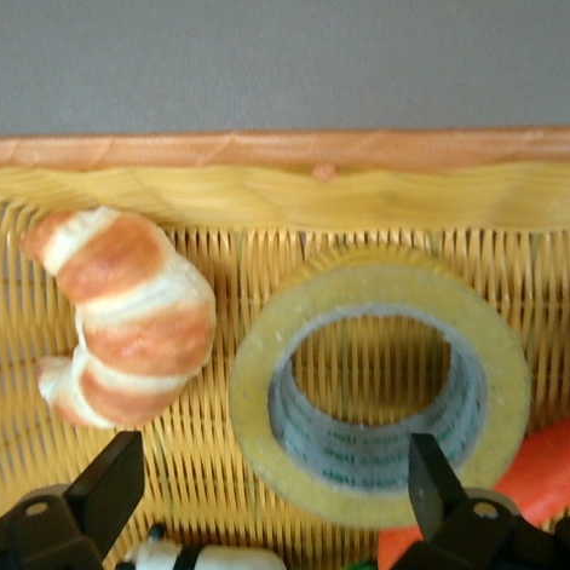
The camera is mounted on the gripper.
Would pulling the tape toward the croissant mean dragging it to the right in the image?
no
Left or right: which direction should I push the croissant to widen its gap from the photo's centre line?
left
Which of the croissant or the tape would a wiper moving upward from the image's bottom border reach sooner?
the tape
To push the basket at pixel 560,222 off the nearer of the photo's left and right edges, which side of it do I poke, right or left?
left
